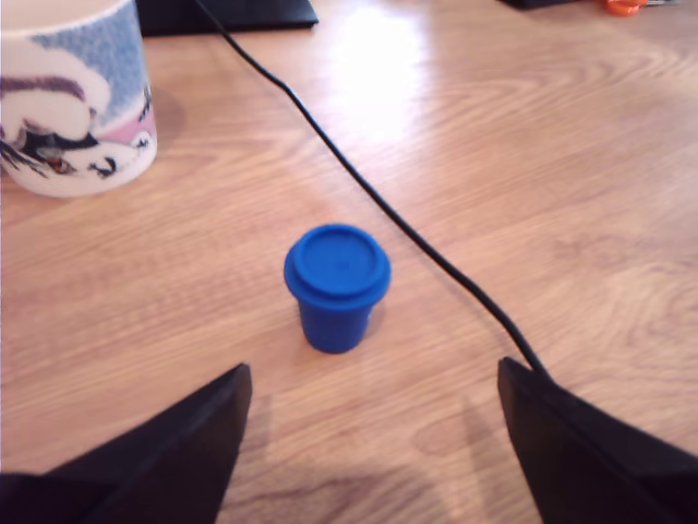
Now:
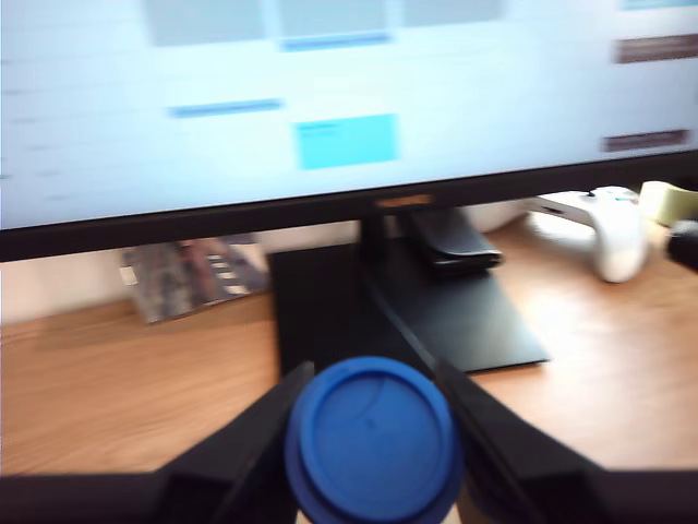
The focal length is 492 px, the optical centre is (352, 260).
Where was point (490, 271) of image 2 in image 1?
out of view
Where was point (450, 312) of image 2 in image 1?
out of view
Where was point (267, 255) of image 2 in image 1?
out of view
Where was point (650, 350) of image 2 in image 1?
[413, 25]
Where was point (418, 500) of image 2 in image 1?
moved
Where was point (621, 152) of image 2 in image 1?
out of view
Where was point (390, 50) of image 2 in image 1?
out of view
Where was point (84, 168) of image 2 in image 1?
out of view
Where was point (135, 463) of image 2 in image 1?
out of view
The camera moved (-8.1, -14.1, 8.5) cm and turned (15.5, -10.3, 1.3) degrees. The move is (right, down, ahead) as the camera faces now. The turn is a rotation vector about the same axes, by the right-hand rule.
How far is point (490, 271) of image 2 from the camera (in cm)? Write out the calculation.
Match in image 1: out of view, so can't triangulate
Estimated depth ≈ 42.1 cm
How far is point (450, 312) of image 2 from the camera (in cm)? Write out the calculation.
Match in image 1: out of view, so can't triangulate
Estimated depth ≈ 37.2 cm
